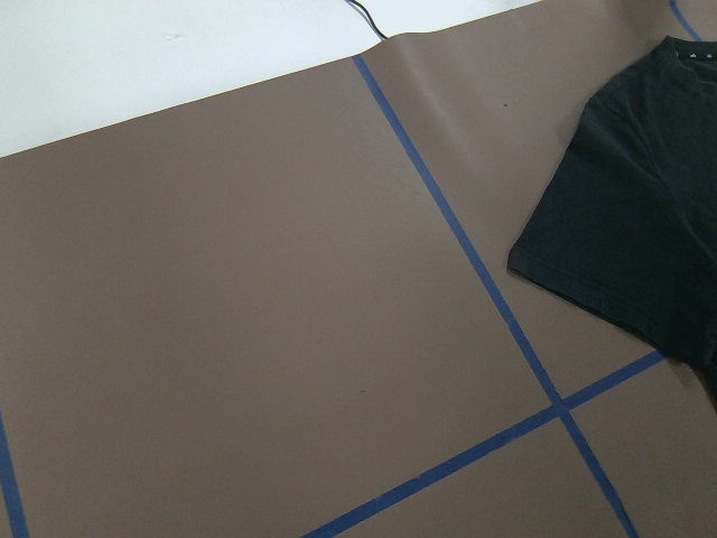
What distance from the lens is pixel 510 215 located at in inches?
19.53

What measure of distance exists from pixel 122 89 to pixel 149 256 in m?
0.293

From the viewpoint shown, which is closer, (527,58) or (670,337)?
(670,337)

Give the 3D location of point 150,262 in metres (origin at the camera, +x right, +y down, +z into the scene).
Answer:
(-0.177, -0.008, 0.444)

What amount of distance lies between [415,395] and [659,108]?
41.8 cm

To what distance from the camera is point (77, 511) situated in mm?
369

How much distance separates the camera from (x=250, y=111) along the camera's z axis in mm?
512

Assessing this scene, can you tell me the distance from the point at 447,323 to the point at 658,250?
222 millimetres

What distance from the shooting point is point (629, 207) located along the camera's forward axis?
0.510 meters

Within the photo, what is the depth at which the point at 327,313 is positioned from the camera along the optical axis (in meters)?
0.443

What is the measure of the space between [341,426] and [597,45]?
20.02 inches

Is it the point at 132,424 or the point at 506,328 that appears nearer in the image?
the point at 132,424

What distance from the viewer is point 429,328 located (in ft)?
1.463

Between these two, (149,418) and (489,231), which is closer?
(149,418)

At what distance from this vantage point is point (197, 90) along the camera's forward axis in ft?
2.090

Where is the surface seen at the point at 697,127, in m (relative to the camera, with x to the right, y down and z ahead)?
(0.364, -0.156, 0.559)

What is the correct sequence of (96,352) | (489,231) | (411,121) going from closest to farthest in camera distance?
(96,352) → (489,231) → (411,121)

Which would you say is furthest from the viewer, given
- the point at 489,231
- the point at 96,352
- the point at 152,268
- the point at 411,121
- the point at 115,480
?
the point at 411,121

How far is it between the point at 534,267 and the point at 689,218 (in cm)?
17.7

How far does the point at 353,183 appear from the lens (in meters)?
0.493

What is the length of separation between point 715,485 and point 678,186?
0.284 m

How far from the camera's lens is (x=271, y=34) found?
0.684 metres

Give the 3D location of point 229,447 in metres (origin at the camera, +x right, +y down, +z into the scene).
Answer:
(-0.098, 0.133, 0.395)
